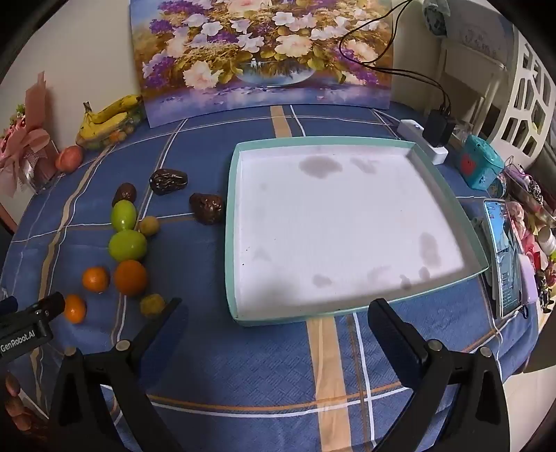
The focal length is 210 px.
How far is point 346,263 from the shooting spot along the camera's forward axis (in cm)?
20.1

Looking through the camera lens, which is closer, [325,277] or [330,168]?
[325,277]

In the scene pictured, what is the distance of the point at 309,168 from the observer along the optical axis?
0.274 metres

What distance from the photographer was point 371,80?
35.2cm

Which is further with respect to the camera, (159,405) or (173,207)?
(173,207)

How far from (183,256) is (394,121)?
1.596 feet

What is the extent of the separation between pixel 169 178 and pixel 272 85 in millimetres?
300

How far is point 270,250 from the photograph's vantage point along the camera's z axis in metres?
0.211

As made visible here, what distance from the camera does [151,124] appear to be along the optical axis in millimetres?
386

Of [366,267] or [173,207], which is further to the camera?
[173,207]

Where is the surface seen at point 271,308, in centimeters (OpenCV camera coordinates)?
(-0.5, 6.1, 18.1)

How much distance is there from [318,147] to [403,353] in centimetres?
27.9

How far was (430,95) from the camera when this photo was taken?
40.2 centimetres

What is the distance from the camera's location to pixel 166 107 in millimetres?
367

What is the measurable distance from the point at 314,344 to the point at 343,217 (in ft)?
0.447

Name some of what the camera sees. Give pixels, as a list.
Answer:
- flower painting (264,52)
- phone (506,257)

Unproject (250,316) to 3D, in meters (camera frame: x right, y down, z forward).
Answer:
(-0.023, 0.068, 0.177)

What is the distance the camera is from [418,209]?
233 mm
